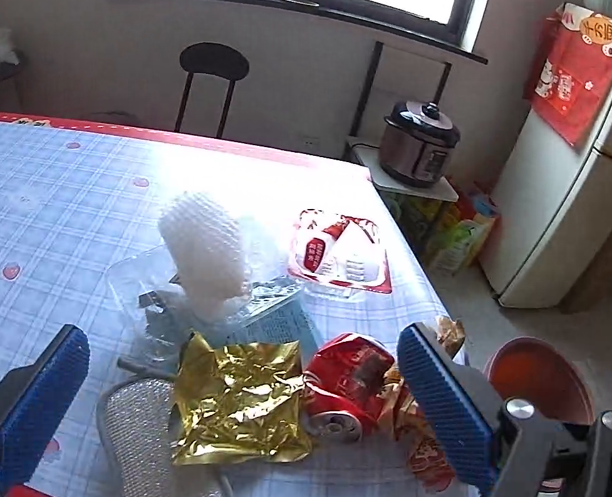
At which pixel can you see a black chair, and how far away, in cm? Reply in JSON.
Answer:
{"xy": [214, 61], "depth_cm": 113.5}

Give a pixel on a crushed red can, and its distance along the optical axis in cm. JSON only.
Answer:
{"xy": [348, 387], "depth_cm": 35.2}

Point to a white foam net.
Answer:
[207,253]

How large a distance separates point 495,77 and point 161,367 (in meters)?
1.80

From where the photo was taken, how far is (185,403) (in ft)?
0.89

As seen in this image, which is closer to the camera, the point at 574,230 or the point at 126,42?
the point at 126,42

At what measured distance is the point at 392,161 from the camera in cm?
136.7

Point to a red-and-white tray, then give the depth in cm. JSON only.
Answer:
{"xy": [339, 256], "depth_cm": 48.8}

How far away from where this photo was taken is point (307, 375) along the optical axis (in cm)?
34.2

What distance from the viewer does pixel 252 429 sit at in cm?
30.0

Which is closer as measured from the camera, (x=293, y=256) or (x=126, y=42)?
(x=293, y=256)

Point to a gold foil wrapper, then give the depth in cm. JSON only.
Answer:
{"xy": [245, 400], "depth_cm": 31.2}

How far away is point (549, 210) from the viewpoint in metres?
1.40

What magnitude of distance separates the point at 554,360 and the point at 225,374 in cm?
55.3

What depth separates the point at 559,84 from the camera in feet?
4.17

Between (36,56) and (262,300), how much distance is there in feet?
4.72

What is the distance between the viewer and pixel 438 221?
1.55 metres

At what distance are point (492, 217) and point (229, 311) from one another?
1.63m

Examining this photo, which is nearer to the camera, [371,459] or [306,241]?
[371,459]

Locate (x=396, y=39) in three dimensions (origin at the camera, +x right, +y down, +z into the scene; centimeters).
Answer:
(38.9, -81.9, 135.2)

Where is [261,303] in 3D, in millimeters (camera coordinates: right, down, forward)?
(-43, 55, 375)

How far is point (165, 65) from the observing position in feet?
4.15

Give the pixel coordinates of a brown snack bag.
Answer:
(417, 422)
